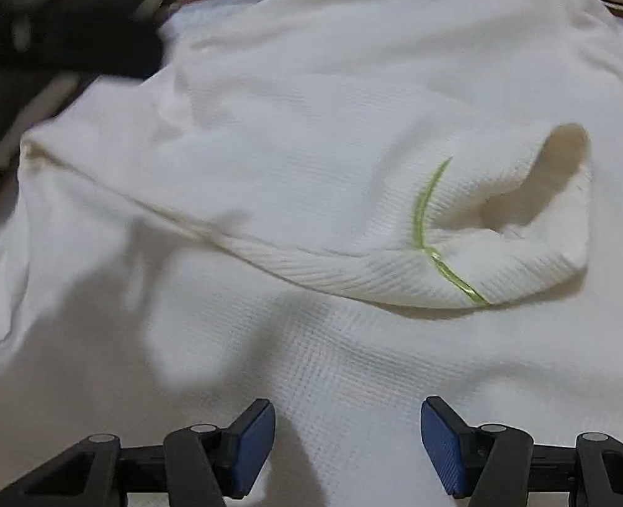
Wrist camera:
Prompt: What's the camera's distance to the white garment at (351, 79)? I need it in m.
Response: 0.264

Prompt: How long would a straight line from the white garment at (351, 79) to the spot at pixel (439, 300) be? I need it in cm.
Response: 15.4

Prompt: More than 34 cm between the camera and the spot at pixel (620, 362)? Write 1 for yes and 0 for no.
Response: 0

